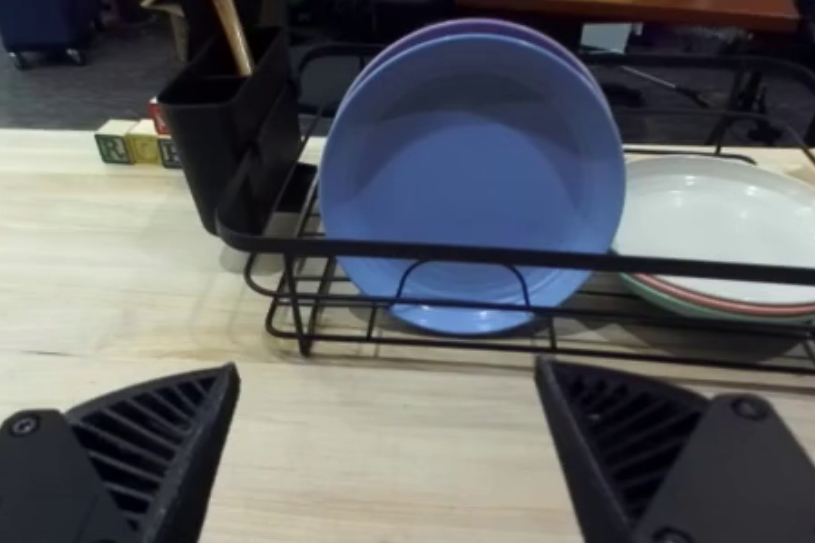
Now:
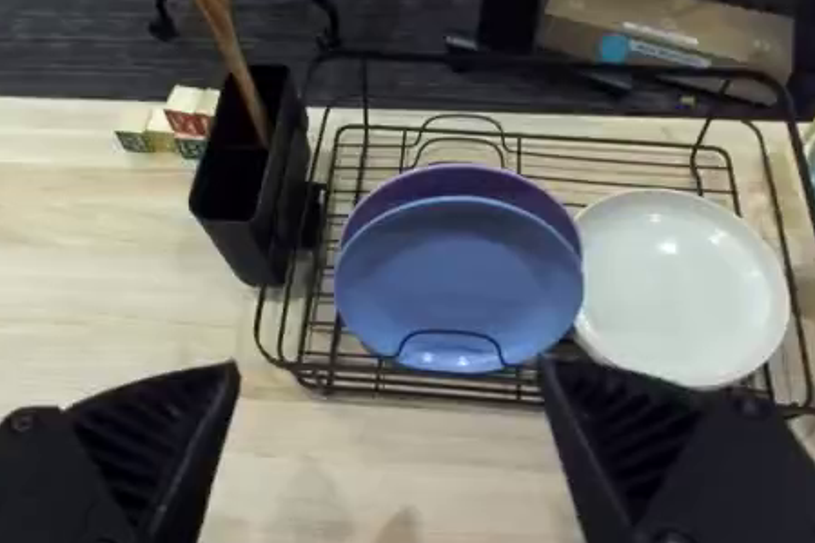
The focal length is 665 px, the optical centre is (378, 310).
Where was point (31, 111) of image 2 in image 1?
[12, 136]
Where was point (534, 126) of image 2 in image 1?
hidden
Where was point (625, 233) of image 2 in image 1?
[658, 197]
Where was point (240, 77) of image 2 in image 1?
[231, 28]
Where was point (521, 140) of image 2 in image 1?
hidden
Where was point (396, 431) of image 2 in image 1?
[393, 393]
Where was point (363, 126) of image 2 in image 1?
hidden
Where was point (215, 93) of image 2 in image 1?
hidden
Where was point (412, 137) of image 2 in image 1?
hidden
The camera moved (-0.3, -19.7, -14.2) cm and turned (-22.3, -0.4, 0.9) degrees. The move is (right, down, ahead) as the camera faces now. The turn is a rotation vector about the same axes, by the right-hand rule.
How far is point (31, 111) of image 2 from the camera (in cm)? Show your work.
Match in image 1: (12, 136)
Lens distortion: small
With the camera's turn undone = (12, 136) rotated by (22.3, 0.4, -0.9) degrees = (-63, -181)
Shift in y = -181 - 111 = -292 px
Pixels from centre = -181 - 310 = -491 px
Depth = (focal length × move down - pixels from centre × move ahead) / shift = (665 × (-19.7) - (-491) × (-14.2)) / (-292) = (-13100.5 - 6972.2) / (-292) = -20072.7 / (-292) = 68.7 cm
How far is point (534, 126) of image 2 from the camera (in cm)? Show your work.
Match in image 1: hidden, so can't triangulate
Estimated depth ≈ 65.5 cm
